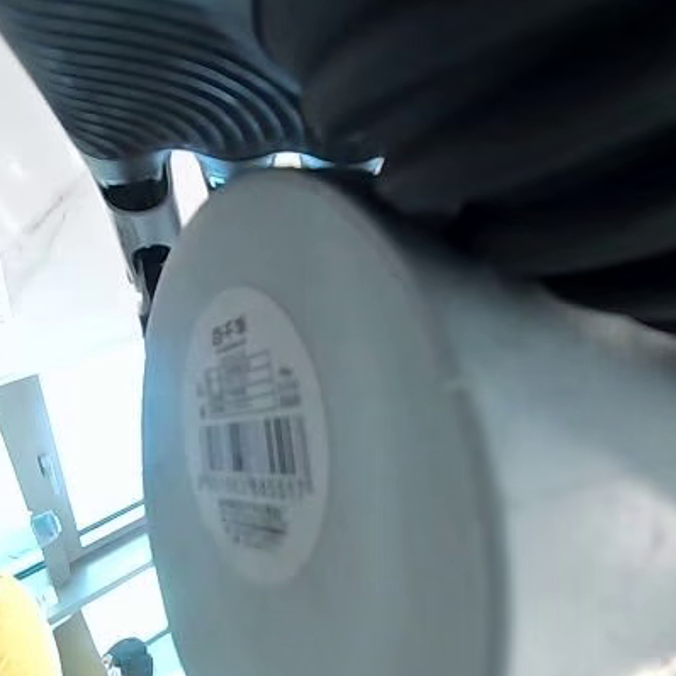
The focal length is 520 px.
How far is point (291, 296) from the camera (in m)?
0.073
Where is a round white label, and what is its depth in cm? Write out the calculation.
Position in the image: (253, 405)
Opposite edges: (242, 287), (269, 583)
Apparent span = √((269 - 242)² + (583 - 287)²) = 297 px
Actual span ≈ 4.5 cm
Depth = focal length · actual span / apparent span = 520 · 4.5 / 297 = 7.9 cm
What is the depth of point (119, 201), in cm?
10.9
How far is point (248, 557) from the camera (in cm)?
8.1
